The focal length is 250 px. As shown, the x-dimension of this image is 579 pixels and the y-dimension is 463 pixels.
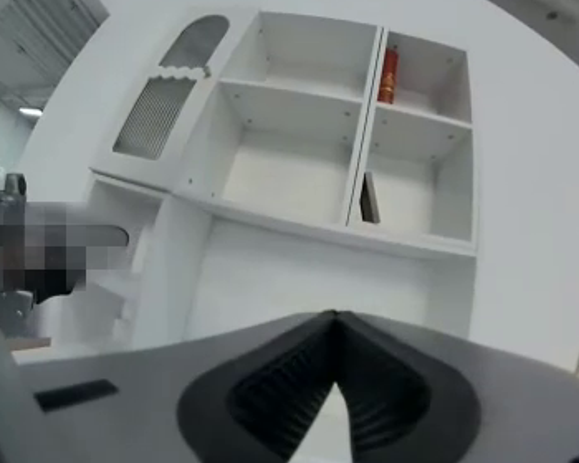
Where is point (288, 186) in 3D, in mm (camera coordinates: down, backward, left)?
(-140, -767, 5)

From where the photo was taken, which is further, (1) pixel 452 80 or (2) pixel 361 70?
(2) pixel 361 70

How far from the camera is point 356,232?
478 mm

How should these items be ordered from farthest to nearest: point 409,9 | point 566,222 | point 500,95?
point 409,9 > point 500,95 > point 566,222

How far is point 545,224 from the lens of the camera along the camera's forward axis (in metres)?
0.594

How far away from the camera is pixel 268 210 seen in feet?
1.672

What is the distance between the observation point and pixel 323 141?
76.0cm

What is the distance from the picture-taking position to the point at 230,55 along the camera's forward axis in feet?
1.923

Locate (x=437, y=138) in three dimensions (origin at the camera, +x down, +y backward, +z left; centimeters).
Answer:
(-24.2, -54.9, -38.8)

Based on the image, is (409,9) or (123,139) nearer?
(123,139)

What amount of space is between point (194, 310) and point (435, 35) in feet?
4.691

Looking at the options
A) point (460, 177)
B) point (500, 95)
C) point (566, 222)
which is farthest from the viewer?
point (500, 95)

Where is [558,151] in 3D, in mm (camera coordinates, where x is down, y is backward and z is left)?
(-285, -608, -1072)

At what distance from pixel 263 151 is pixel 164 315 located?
55.7 centimetres

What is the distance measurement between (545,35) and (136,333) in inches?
220.85

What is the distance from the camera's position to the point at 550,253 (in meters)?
0.579

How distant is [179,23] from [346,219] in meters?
0.841

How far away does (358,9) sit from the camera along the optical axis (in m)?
0.830

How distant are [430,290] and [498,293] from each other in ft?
0.777

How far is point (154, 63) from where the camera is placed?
62.8 cm

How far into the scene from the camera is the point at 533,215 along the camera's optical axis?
606mm

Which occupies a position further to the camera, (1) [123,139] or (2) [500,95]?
(2) [500,95]

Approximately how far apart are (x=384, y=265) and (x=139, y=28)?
158.7cm
